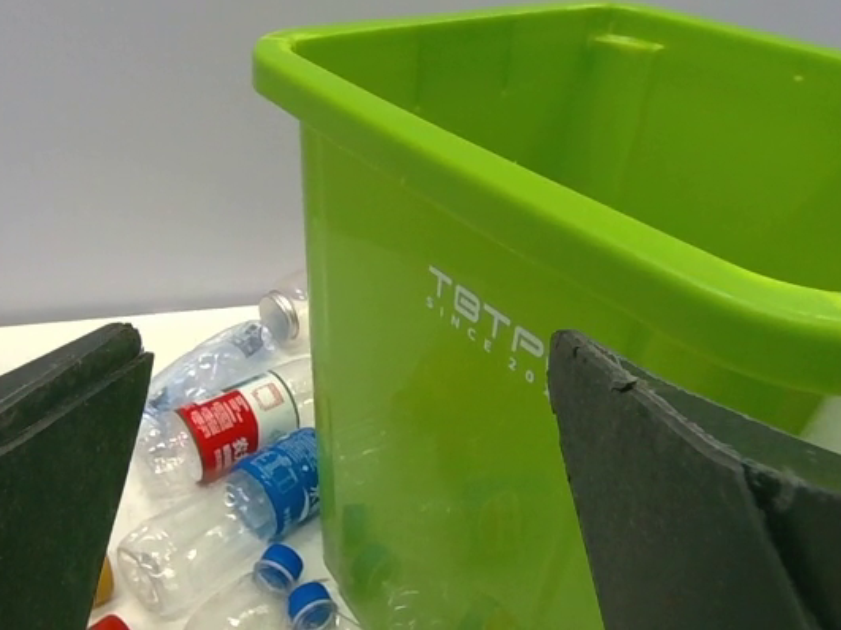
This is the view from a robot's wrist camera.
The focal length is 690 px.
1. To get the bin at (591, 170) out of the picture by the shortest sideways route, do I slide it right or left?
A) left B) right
B
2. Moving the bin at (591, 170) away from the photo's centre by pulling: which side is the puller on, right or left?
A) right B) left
A
